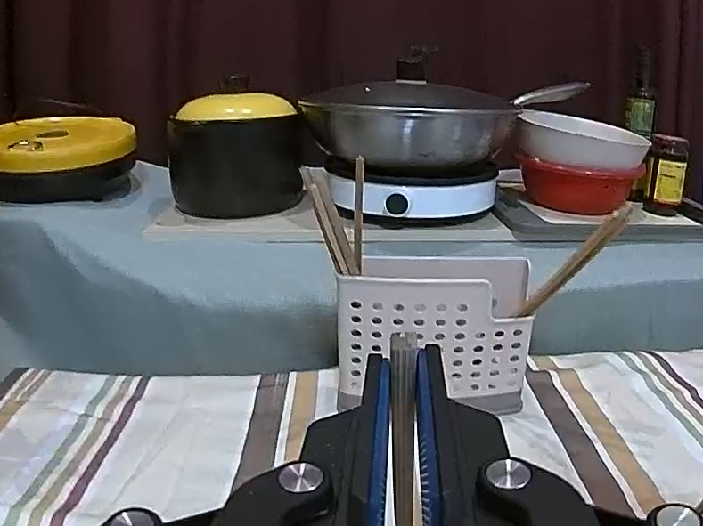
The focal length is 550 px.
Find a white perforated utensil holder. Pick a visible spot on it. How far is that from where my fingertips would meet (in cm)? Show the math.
Where the fingertips would meet: pixel (401, 374), depth: about 13.1 cm
White perforated utensil holder: pixel (456, 303), depth: about 48.0 cm
Ahead = object depth - fingertip depth = 48.0 - 13.1 = 34.9 cm
Right of the fingertips: about 4.9 cm
Down from the fingertips: about 2.8 cm
Total distance = sqrt(ahead^2 + right^2 + down^2) = sqrt(34.9^2 + 4.9^2 + 2.8^2) = 35.4 cm
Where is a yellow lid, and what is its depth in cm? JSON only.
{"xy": [45, 142], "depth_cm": 69.8}
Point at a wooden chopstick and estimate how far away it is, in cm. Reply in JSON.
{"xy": [615, 222], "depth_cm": 41.8}
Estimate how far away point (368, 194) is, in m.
0.713
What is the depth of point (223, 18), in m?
1.043
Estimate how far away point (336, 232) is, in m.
0.448
